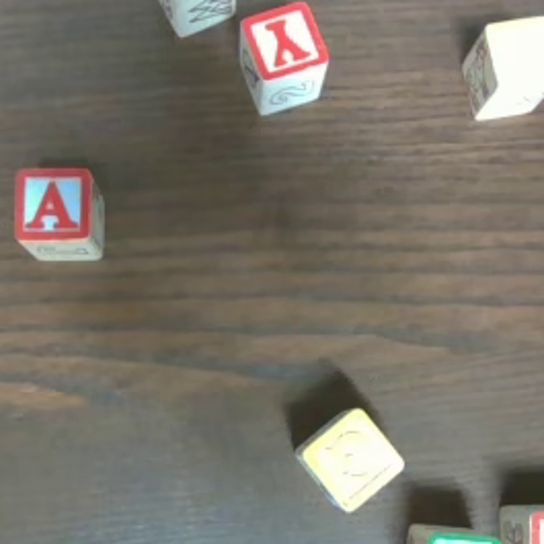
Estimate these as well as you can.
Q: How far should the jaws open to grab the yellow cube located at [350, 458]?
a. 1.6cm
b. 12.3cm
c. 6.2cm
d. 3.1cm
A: d
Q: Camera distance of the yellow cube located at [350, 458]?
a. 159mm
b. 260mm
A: b
